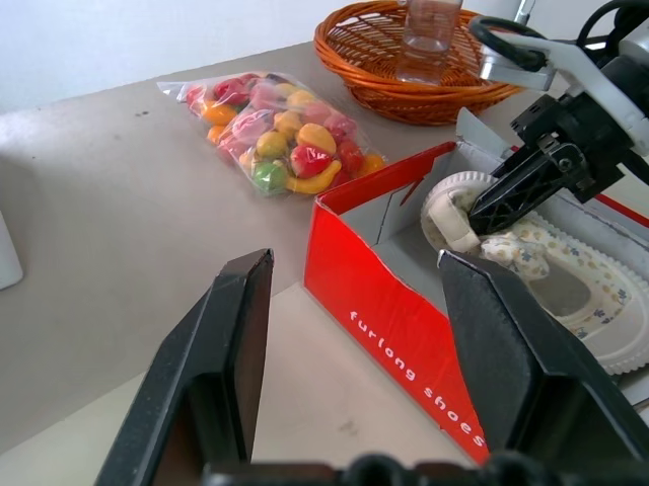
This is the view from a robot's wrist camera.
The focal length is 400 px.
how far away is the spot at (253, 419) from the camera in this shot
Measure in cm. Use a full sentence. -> The spot at (253, 419) lies at roughly 8 cm from the camera.
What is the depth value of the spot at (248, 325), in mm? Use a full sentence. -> The depth of the spot at (248, 325) is 72 mm.
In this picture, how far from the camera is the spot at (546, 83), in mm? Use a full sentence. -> The spot at (546, 83) has a depth from the camera of 211 mm.
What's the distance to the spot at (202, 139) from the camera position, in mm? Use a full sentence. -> From the viewpoint of this photo, the spot at (202, 139) is 425 mm away.
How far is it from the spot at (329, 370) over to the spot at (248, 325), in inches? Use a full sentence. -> From the spot at (329, 370) to the spot at (248, 325) it is 8 in.
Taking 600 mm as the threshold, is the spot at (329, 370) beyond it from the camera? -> No
